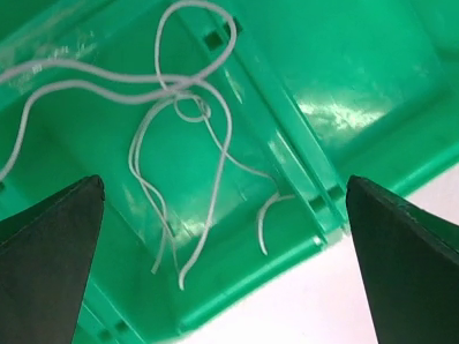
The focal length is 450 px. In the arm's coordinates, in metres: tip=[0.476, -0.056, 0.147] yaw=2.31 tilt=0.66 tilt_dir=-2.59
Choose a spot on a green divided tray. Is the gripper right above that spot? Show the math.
Green divided tray: pixel (391, 52)
Going straight down, the gripper lands at: (196, 113)
Gap right in the image ≈ 0.119 m
Gap up in the image ≈ 0.035 m
Image right, in the arm's axes = (cos(yaw), sin(yaw)) = (cos(2.31), sin(2.31)) = (-0.674, 0.739)
Image up, in the arm's axes = (-sin(yaw), cos(yaw)) = (-0.739, -0.674)
Move = gap right · image right + gap up · image up = 0.119 · (-0.674, 0.739) + 0.035 · (-0.739, -0.674) = (-0.106, 0.064) m
New position = tip + move = (0.476, -0.056) + (-0.106, 0.064) = (0.370, 0.008) m
Distance to move = √((-0.106)² + 0.064²) = 0.124 m
Lined up (within 0.02 m)? 0.124 ≥ 0.02, so no
